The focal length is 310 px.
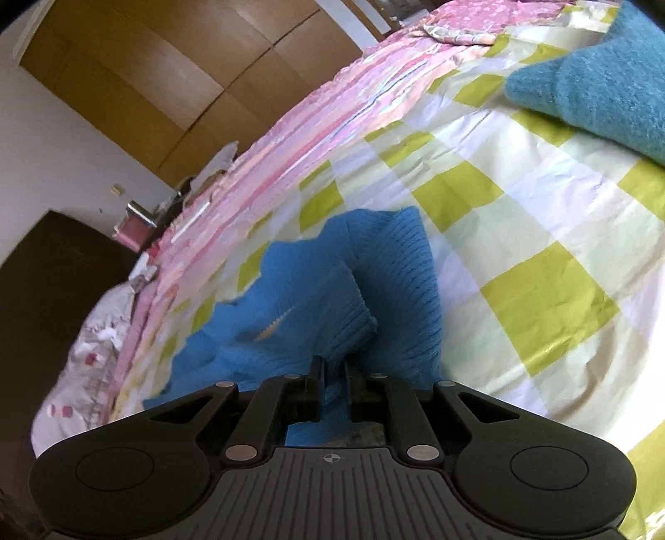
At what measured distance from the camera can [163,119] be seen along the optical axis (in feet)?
5.607

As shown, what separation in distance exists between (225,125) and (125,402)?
192.9 cm

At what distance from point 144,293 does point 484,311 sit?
913 millimetres

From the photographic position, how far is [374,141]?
34.8 centimetres

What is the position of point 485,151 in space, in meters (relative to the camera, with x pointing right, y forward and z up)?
(0.119, 0.204, 0.105)

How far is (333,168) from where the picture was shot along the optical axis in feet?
1.212

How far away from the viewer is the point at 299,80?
171.0cm

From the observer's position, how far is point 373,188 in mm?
276

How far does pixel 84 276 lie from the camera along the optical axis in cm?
103.2

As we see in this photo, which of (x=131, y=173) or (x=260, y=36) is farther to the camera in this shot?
(x=131, y=173)

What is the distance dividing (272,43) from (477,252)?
208.9 centimetres

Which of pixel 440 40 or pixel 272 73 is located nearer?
pixel 440 40

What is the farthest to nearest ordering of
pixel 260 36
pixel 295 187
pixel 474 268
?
pixel 260 36, pixel 295 187, pixel 474 268

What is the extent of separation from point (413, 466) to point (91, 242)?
5.272 ft

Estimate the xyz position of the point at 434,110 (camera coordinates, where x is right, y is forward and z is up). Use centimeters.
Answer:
(11.4, 29.4, 19.7)

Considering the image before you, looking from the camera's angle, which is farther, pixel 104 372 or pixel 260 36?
pixel 260 36

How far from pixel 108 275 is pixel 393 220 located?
4.670 feet

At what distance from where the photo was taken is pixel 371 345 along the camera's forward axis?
5.82 inches

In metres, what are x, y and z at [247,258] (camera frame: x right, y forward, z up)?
(-0.113, 0.401, 0.038)

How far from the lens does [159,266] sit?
95.2 centimetres

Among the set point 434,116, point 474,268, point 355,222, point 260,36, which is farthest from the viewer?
point 260,36

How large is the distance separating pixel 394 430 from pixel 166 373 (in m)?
0.429

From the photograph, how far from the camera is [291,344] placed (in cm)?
19.2
